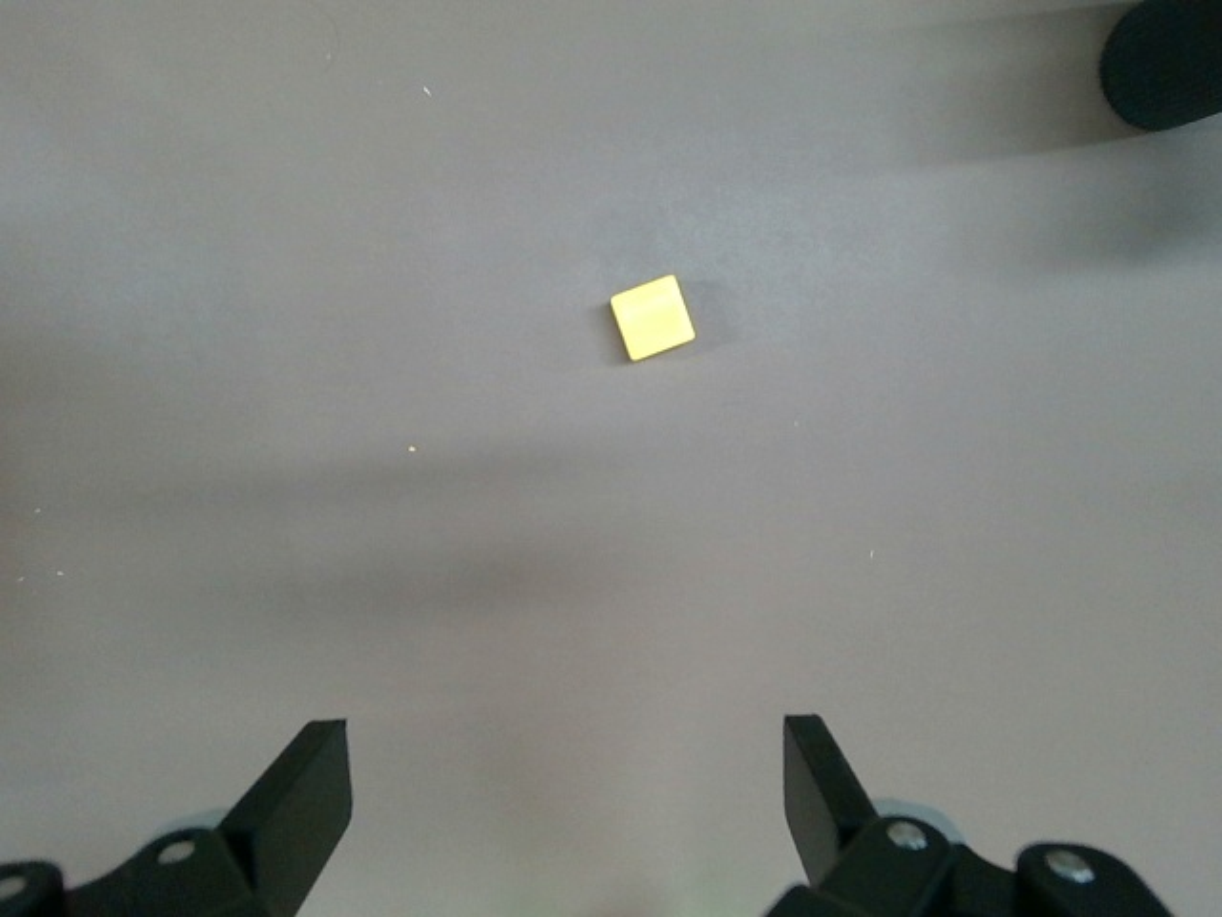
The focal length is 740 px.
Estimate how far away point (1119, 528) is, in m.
0.624
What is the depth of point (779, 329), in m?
0.592
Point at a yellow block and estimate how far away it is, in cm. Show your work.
Location: (653, 318)
Edges: (617, 331), (686, 306)
Size in pixels = √((686 - 617)² + (331 - 306)²) = 73 px
Actual size ≈ 5.5 cm
Distance = focal length × actual size / size in pixels = 740 × 5.5 / 73 = 55.8 cm
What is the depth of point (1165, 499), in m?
0.620
